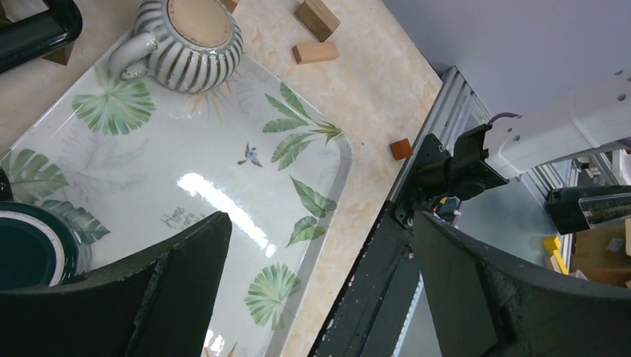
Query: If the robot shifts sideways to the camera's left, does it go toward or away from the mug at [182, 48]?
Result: Toward.
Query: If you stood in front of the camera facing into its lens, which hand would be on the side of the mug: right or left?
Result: Right.
